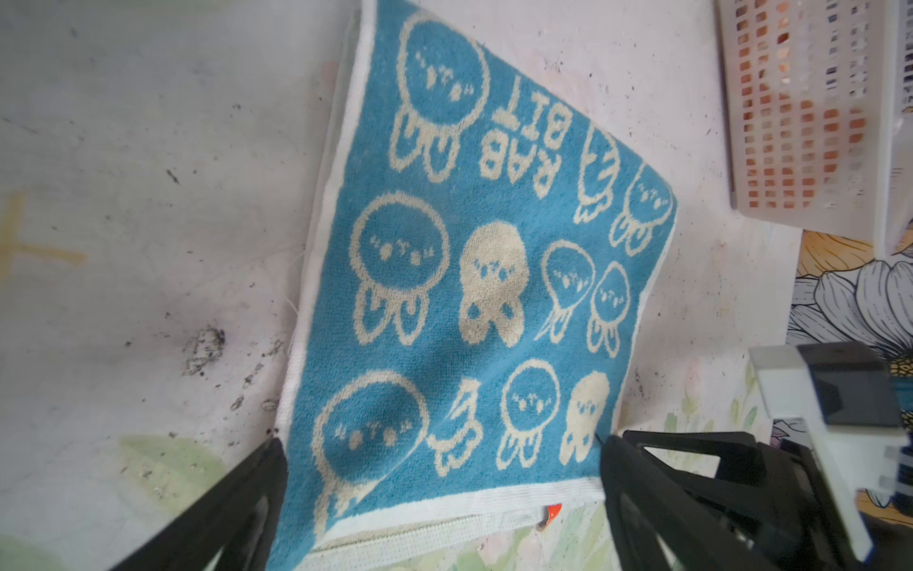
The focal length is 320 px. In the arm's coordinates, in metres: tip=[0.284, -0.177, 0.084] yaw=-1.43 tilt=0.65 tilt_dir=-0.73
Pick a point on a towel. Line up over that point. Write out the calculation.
Towel: at (469, 296)
Where the gripper would land: (373, 385)
Error right in the image ≈ 0.051 m
Error up in the image ≈ 0.035 m
Image right, in the arm's axes = (cos(yaw), sin(yaw)) = (cos(-1.43), sin(-1.43)) = (0.140, -0.990)
Image up, in the arm's axes = (-sin(yaw), cos(yaw)) = (0.990, 0.140)
Move = error right × image right + error up × image up = 0.051 × (0.140, -0.990) + 0.035 × (0.990, 0.140) = (0.042, -0.046) m
Goal = tip + move = (0.284, -0.177) + (0.042, -0.046) = (0.326, -0.223) m
Length of the move = √(0.042² + (-0.046)²) = 0.062 m
Lined up to begin with (within 0.02 m)? 0.062 ≥ 0.02, so no
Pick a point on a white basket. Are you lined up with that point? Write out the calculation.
White basket: at (800, 98)
Where the gripper would land: (373, 385)
Error right in the image ≈ 0.351 m
Error up in the image ≈ 0.176 m
Image right, in the arm's axes = (cos(yaw), sin(yaw)) = (cos(-1.43), sin(-1.43)) = (0.140, -0.990)
Image up, in the arm's axes = (-sin(yaw), cos(yaw)) = (0.990, 0.140)
Move = error right × image right + error up × image up = 0.351 × (0.140, -0.990) + 0.176 × (0.990, 0.140) = (0.223, -0.323) m
Goal = tip + move = (0.284, -0.177) + (0.223, -0.323) = (0.507, -0.500) m
Length of the move = √(0.223² + (-0.323)²) = 0.393 m
Lined up (within 0.02 m)? 0.393 ≥ 0.02, so no
